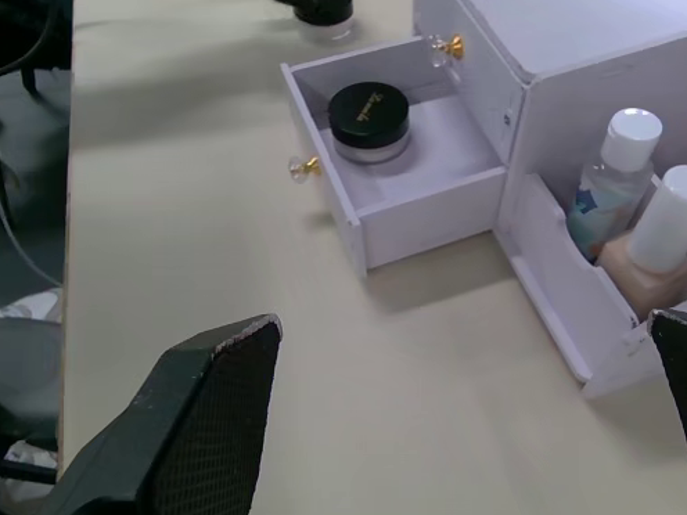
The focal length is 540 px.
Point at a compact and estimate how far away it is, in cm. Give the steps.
Location: (370, 111)
Edges: (330, 122), (407, 122)
Span in the image = 407 - 330 = 77 px
Physical span ≈ 5.0 cm
Distance = focal length · physical span / span in the image = 540 · 5.0 / 77 = 35.1 cm
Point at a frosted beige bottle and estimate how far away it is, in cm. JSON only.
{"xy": [647, 265], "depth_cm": 24.9}
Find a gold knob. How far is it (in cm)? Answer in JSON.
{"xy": [299, 168], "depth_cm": 33.8}
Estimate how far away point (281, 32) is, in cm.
47.6
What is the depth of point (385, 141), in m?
0.351
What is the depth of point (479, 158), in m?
0.371
